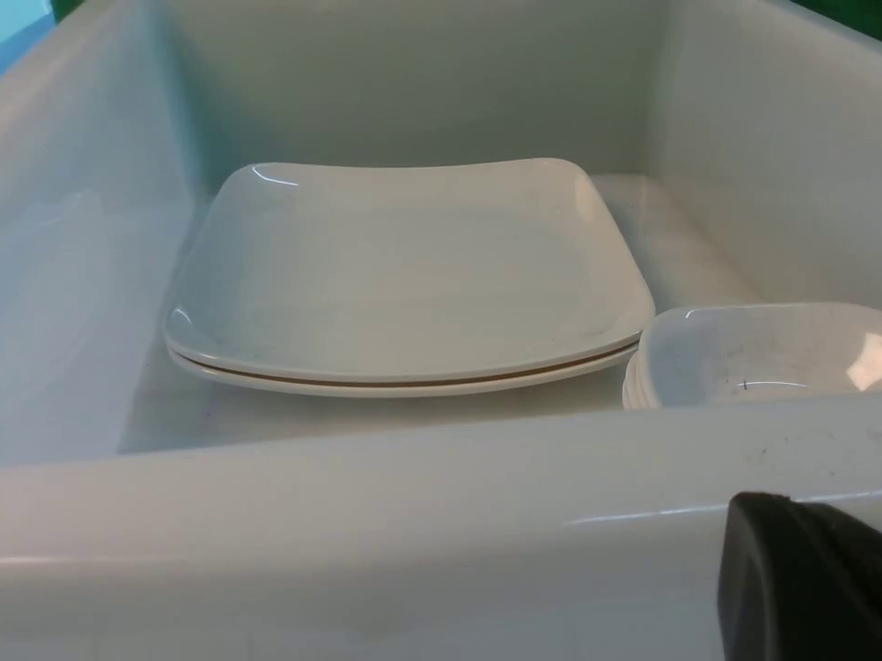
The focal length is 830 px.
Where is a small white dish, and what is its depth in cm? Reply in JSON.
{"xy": [795, 350], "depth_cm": 36.5}
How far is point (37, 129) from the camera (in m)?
0.33
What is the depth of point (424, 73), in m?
0.57
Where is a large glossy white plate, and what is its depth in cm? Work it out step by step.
Position in the image: (375, 274)
Edges: (179, 276), (637, 268)
Span in pixels = sqrt((637 - 179)^2 + (276 - 268)^2) = 458 px
True span ≈ 24.6 cm
Depth = focal length * true span / span in pixels = 830 * 24.6 / 458 = 44.6 cm
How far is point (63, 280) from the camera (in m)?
0.34
